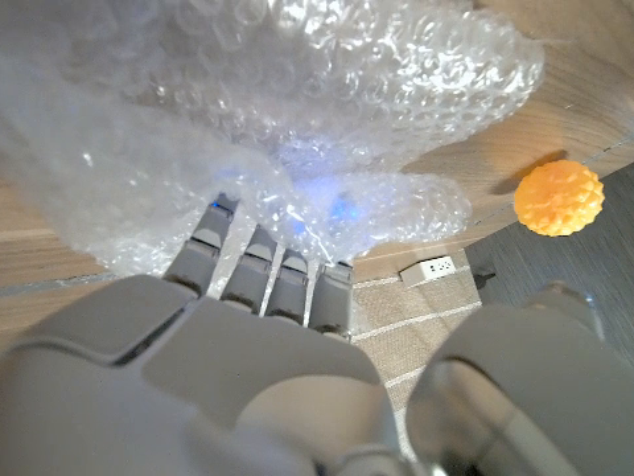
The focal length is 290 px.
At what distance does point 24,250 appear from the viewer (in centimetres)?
17.1

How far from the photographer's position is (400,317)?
75.9 cm

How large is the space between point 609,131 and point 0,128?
51.5 centimetres

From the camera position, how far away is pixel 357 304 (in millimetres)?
706

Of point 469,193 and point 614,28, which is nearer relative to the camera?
point 614,28

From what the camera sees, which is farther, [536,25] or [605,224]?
[605,224]

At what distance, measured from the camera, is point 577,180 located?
0.332m

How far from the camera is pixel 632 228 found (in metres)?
1.441

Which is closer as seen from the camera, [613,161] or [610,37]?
[610,37]

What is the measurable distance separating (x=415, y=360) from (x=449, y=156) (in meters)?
0.595

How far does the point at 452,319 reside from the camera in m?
0.856

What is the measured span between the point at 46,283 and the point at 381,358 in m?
0.627

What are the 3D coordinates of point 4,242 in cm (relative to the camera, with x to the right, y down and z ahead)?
(-17.4, 0.3, 15.9)

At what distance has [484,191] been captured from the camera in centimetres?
38.7

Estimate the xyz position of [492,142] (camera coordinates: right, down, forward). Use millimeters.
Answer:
(154, -77, 265)

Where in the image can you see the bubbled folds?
(279, 120)

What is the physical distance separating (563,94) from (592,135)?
0.159 m

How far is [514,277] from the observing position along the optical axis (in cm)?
184.5
